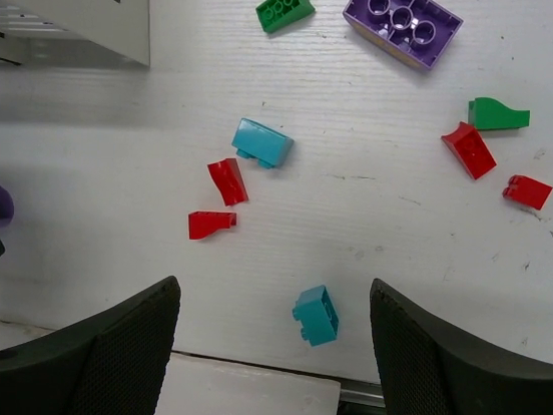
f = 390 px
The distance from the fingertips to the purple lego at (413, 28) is 18.5 centimetres.
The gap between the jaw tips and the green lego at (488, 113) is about 18.5 centimetres.
